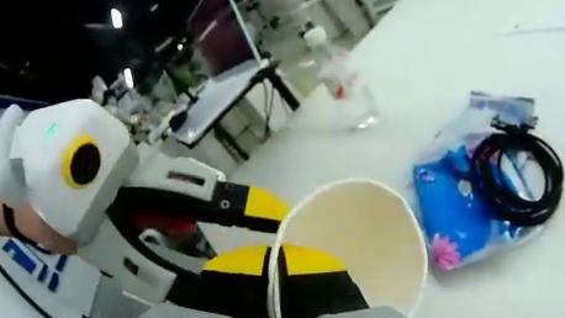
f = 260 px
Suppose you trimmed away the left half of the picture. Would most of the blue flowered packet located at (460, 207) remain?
Yes.
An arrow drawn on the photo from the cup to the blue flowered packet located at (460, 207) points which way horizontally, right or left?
Right.
